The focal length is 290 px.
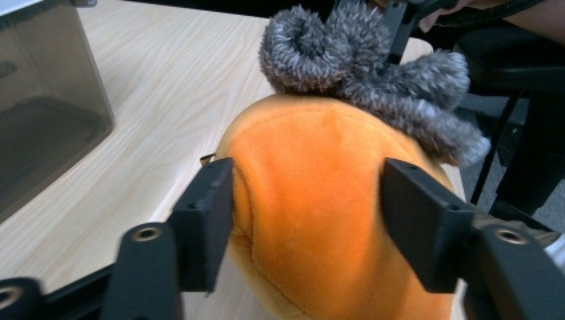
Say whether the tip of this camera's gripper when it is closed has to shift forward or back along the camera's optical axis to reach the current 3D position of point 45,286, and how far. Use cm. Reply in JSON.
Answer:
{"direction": "forward", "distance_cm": 6.3}

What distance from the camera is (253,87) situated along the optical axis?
329 millimetres

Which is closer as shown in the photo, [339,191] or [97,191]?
[339,191]

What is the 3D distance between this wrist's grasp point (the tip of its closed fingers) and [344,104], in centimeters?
3.3

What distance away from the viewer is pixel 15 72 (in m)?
0.181

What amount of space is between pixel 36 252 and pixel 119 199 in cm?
5.8

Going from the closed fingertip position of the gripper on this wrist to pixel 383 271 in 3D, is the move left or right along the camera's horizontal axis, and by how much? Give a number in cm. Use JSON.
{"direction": "right", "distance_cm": 2.3}

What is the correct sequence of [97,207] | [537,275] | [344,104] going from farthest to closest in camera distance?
[97,207] → [344,104] → [537,275]

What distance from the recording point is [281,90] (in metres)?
0.127

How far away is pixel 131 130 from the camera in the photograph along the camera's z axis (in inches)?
10.80

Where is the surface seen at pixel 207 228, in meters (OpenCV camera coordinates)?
(-0.018, 0.016, 0.069)

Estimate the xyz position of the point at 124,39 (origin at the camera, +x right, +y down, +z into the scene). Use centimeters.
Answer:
(-22.2, -16.9, 40.3)

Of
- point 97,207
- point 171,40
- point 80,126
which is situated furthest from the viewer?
point 171,40

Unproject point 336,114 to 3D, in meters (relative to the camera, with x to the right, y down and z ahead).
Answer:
(0.021, -0.018, 0.113)

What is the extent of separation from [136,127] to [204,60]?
0.451ft

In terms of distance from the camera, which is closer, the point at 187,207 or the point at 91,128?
the point at 187,207

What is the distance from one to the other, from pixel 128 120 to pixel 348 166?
253mm

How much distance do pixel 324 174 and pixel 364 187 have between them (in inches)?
0.83

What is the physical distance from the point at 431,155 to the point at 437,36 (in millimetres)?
415

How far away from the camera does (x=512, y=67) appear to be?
10.78 inches

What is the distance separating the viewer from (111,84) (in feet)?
1.069

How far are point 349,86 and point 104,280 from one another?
3.99 inches

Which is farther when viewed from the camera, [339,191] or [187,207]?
[339,191]

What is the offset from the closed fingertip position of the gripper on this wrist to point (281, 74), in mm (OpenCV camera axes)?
(-10, -42, 2)

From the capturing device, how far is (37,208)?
0.699 ft

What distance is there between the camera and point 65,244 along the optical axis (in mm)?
195

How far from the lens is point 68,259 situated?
0.188 meters
